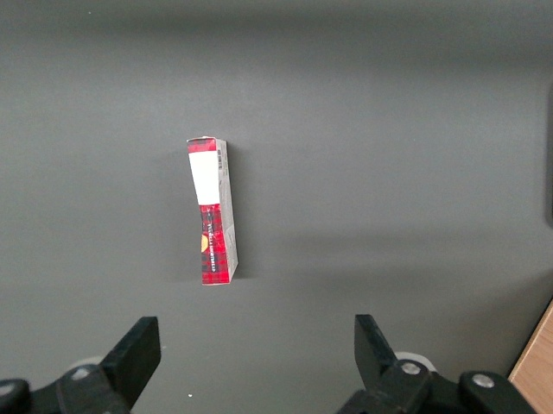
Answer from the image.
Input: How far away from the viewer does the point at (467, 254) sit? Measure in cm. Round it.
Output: Roughly 55 cm from the viewpoint.
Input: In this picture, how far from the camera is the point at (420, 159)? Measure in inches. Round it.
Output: I'd estimate 20 in.
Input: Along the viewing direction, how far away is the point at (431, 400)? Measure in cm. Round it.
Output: It's about 9 cm away.
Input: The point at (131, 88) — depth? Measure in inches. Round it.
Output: 20 in, roughly.
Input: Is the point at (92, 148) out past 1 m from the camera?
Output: No.
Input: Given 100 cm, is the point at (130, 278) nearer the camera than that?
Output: Yes.
